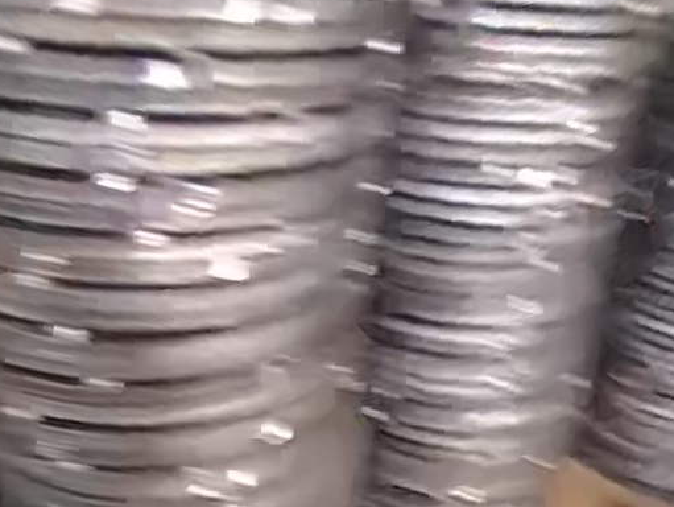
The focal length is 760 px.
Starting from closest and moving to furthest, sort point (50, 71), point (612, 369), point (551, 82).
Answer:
point (50, 71) < point (551, 82) < point (612, 369)

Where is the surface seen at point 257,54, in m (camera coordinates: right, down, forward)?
(-0.054, -0.136, 0.533)

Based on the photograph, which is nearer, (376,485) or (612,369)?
(376,485)

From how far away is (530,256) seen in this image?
0.939m

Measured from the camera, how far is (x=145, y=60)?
0.530 metres

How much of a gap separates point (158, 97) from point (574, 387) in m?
0.807

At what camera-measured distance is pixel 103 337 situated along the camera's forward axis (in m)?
0.609

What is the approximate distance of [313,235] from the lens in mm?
628

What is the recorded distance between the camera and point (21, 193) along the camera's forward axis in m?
0.584

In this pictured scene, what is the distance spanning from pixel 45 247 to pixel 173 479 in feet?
0.749

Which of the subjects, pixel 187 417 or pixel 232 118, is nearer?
pixel 232 118

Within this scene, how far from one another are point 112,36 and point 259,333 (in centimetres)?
25.3

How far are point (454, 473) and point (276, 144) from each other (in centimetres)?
66.4

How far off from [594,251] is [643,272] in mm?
379

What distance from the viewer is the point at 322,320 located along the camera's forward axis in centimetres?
69.1

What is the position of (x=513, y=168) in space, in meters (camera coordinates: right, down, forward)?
(0.211, -0.102, 0.896)

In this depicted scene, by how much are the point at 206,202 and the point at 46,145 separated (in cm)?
11.7

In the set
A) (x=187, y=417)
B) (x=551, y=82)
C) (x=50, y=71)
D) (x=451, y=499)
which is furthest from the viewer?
(x=451, y=499)

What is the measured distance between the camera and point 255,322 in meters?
0.632

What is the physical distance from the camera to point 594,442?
4.563ft

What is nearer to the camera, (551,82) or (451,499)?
(551,82)

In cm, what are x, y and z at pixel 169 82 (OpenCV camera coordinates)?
(-11.5, -11.8, 54.2)

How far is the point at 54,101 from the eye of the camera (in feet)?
1.831
